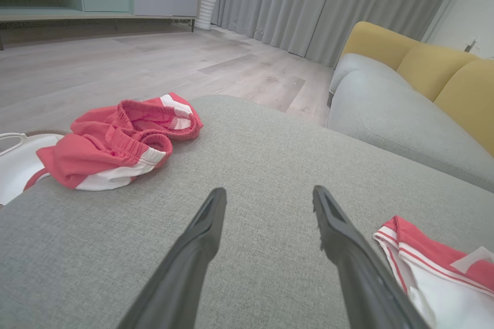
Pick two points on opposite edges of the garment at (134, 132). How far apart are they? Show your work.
Real size ≈ 18.5 cm
Endpoints: (53, 177), (189, 103)
Size in pixels = √((189 - 53)² + (177 - 103)²) = 155 px
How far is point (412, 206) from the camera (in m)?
0.300
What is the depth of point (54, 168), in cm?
20.8
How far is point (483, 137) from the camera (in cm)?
93.2
